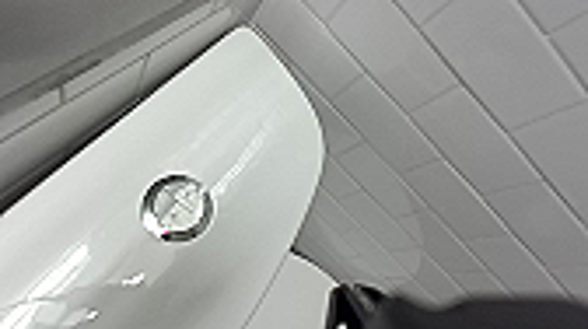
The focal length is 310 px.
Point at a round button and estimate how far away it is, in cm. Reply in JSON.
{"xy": [176, 208], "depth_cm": 26.7}
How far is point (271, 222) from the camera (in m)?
0.308
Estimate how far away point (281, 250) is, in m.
0.307
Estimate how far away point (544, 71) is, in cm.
29.5
